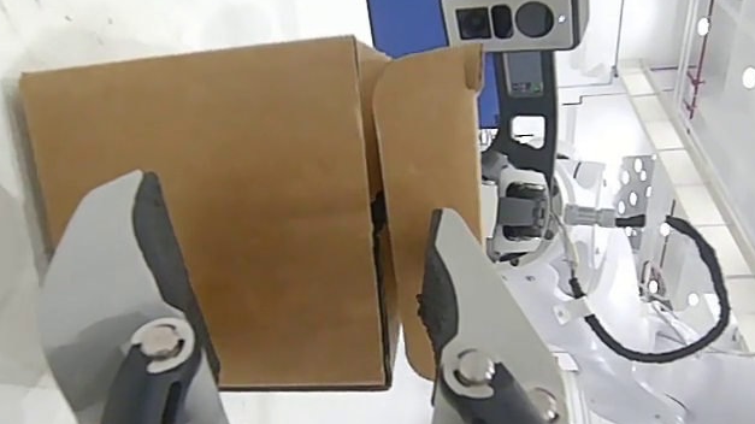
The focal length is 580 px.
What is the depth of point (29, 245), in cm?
13.9
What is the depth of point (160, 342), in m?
0.089
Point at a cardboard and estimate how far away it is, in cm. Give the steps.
Pixel: (275, 152)
Edges: (251, 47), (251, 388)
Span in pixels = 388 - 47 = 341 px
Real span: about 8.3 cm
Distance = focal length * real span / span in pixels = 580 * 8.3 / 341 = 14.1 cm
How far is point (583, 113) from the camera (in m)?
7.212
